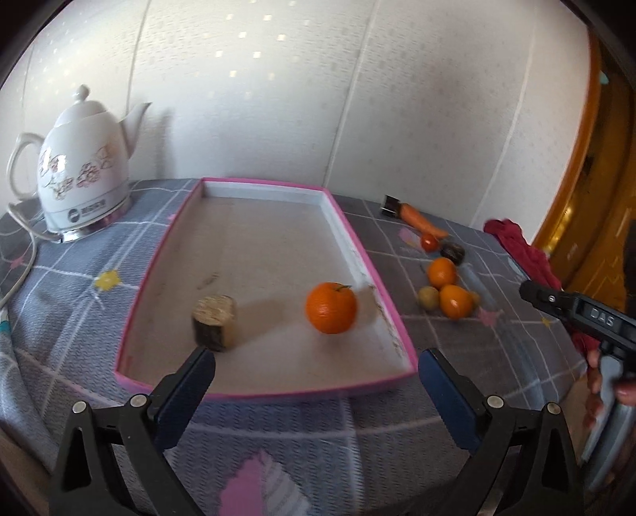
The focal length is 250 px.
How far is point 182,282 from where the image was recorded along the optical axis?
0.189 metres

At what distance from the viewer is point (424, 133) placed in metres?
0.372

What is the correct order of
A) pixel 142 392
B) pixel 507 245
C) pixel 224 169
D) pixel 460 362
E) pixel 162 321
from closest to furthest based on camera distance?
pixel 142 392 → pixel 162 321 → pixel 460 362 → pixel 224 169 → pixel 507 245

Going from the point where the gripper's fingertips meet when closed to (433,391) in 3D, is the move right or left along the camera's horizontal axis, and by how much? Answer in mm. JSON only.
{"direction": "right", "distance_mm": 49}

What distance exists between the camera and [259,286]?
0.679 feet

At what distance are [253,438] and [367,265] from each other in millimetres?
171

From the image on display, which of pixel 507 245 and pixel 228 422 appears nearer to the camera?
pixel 228 422

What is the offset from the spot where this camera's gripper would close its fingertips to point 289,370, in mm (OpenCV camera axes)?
(-17, 29, 22)

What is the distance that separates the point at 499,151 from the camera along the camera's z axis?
1.285ft

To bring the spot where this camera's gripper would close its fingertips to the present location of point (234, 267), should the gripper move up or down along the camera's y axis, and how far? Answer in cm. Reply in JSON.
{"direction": "up", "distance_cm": 4.2}

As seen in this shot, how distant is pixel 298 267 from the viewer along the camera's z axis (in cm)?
23.9

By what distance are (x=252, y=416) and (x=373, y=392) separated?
8.0cm

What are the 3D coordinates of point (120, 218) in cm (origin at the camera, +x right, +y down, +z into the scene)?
(-25.7, -7.5, 23.7)

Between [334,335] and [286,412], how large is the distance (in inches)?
2.86

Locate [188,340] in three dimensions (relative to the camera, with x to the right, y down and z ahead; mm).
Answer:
(-89, 45, 149)

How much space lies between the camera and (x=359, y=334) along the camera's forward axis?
0.190 m

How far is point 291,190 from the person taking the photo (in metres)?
0.342

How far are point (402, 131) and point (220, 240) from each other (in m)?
0.368

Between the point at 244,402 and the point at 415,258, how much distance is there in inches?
10.96

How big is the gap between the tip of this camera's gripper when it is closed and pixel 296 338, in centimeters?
4.8

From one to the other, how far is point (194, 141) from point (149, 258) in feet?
0.835

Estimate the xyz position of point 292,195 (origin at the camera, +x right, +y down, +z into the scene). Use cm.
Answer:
(-3.5, -11.9, 34.7)

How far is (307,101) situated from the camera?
32.3 centimetres

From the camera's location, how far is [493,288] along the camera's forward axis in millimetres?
311

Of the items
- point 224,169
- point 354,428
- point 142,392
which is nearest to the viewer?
point 142,392

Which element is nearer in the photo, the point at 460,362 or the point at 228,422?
the point at 228,422
